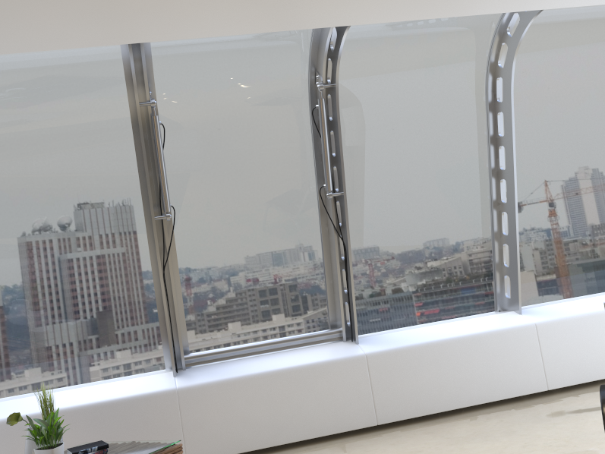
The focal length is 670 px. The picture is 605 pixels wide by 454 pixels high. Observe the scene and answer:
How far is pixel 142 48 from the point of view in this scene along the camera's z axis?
4.68 m

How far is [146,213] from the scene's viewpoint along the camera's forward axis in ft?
17.7

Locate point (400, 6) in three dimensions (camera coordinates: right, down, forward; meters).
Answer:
(0.62, -1.40, 4.26)

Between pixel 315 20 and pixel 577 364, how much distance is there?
3.77 meters

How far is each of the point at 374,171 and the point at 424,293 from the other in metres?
1.23

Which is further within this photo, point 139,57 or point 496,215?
point 496,215

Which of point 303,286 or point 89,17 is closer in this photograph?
point 89,17

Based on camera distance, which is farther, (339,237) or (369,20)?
(339,237)

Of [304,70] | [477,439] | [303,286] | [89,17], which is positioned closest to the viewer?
[89,17]

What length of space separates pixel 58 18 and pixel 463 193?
12.5 ft

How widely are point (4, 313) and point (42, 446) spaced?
5.86 ft

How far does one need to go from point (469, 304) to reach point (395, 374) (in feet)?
3.86

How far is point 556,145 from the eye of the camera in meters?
6.22

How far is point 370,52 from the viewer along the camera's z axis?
551 cm

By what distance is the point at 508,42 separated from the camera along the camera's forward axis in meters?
5.61

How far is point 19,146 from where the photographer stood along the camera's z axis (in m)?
5.13

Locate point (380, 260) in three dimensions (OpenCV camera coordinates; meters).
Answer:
(0.69, 0.29, 6.00)

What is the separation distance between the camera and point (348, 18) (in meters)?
4.32

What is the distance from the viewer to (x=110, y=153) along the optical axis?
17.4 ft

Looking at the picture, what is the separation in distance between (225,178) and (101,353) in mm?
1771

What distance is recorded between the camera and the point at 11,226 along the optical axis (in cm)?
521

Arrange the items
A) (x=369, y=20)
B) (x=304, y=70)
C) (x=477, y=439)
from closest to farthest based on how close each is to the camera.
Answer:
(x=369, y=20), (x=477, y=439), (x=304, y=70)

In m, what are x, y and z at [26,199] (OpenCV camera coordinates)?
(-2.15, -0.22, 5.20)
